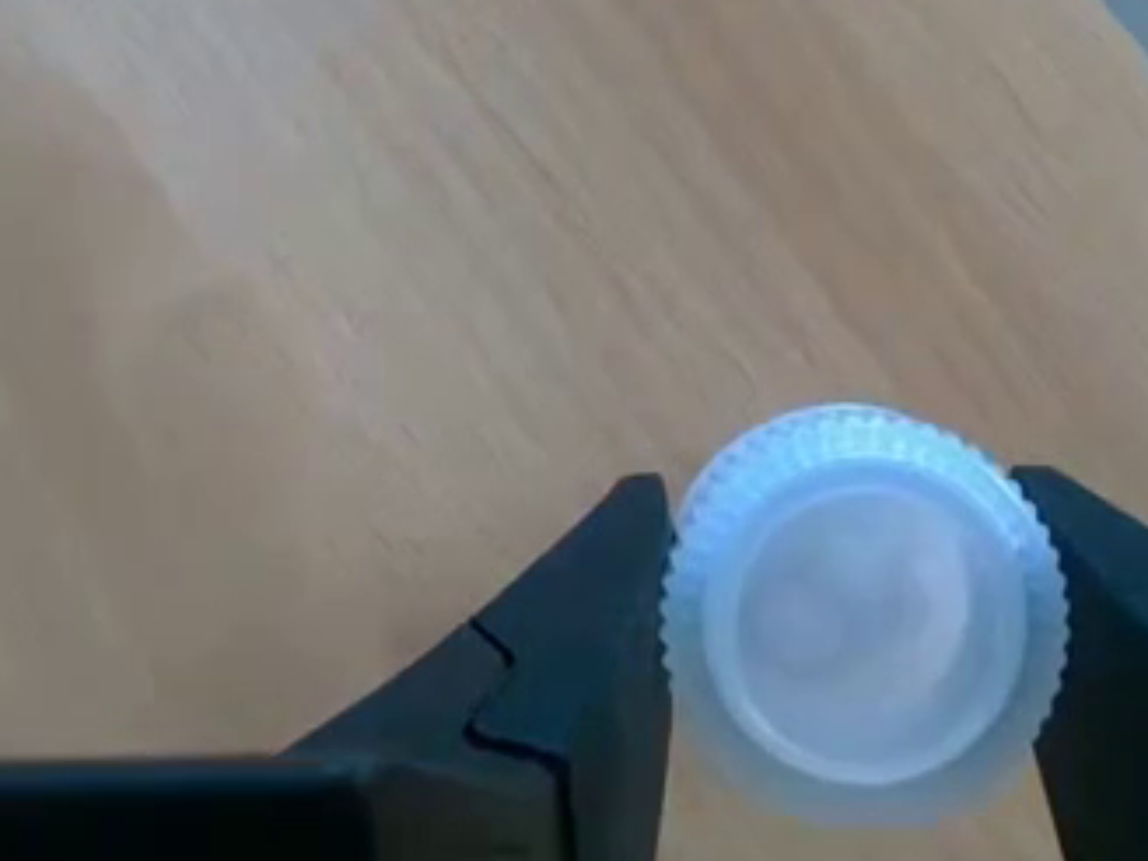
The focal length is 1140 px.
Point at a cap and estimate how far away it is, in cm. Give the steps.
Position in the image: (866, 582)
Opposite edges: (864, 407), (864, 824)
Apparent size = 824 - 407 = 417 px
Physical size ≈ 3.2 cm
Depth = focal length × physical size / apparent size = 1140 × 3.2 / 417 = 8.7 cm
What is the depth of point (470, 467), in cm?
15.0
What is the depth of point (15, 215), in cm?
14.7
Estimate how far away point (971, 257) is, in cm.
16.0
